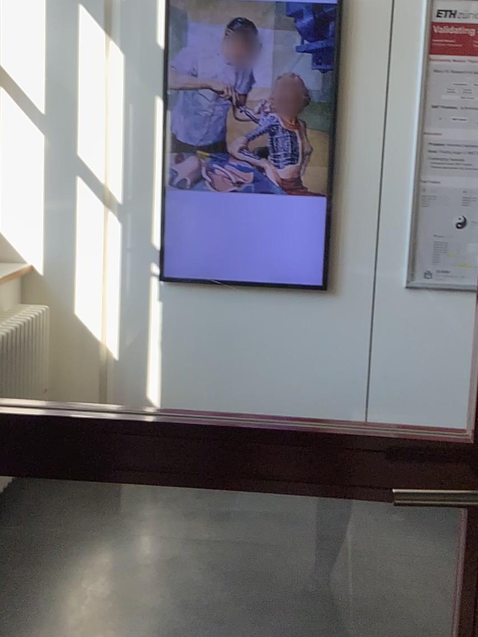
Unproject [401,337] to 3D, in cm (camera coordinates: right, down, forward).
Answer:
(70, 8, 390)

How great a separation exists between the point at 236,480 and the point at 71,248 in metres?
2.85

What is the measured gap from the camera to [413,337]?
3889 mm

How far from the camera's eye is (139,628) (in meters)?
2.77

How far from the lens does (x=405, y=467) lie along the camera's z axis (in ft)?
3.90

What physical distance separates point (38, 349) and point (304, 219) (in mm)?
1292

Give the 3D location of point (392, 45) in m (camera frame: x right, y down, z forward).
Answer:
(0.63, -1.12, 3.64)

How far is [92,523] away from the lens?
347 cm

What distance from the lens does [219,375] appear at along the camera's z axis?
13.1 ft

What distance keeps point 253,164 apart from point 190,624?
189 cm

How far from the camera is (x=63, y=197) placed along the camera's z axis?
3.91 metres

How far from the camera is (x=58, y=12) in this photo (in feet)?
12.3

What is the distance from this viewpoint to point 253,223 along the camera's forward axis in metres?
3.81

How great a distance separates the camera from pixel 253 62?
3693 millimetres

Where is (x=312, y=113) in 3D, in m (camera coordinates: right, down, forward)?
(0.31, -0.85, 3.71)
